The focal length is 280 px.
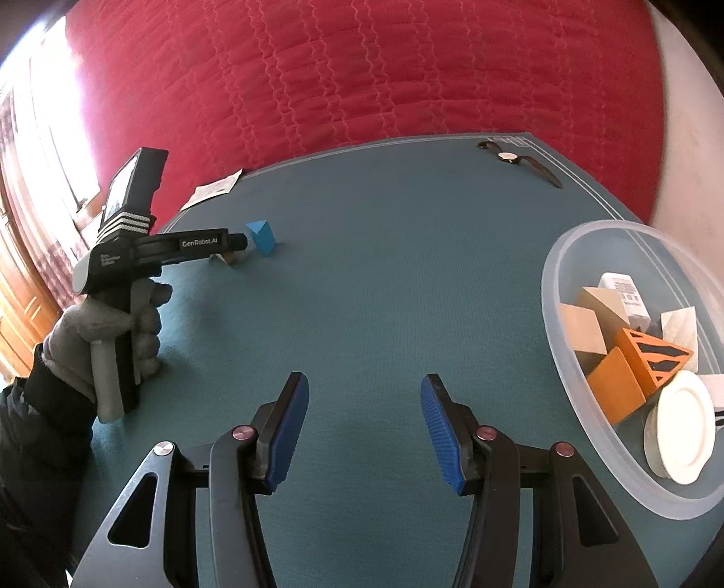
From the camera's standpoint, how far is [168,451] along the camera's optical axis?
0.061 m

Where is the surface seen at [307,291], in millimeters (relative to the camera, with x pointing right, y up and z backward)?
(-43, 13, -220)

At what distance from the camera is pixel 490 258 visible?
0.662 feet

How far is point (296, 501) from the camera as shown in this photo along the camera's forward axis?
0.114 meters

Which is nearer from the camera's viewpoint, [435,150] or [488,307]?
[488,307]

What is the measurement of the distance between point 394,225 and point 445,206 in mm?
60

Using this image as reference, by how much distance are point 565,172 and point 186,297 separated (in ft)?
1.689

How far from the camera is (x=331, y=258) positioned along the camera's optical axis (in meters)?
0.242

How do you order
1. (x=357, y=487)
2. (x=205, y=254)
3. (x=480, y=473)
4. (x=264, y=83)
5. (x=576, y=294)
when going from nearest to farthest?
(x=480, y=473), (x=357, y=487), (x=576, y=294), (x=205, y=254), (x=264, y=83)

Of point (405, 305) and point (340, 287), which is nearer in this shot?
point (405, 305)

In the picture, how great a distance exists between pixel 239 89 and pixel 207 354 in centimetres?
55.3

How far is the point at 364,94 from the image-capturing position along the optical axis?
425 mm

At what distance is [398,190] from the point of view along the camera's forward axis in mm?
310

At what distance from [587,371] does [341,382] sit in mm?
139

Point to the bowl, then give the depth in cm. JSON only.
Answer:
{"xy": [566, 290], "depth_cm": 13.5}

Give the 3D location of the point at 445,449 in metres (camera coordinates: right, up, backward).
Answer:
(0.027, -0.047, -0.080)

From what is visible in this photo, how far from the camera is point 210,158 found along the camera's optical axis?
51.9cm

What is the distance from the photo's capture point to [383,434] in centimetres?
13.2
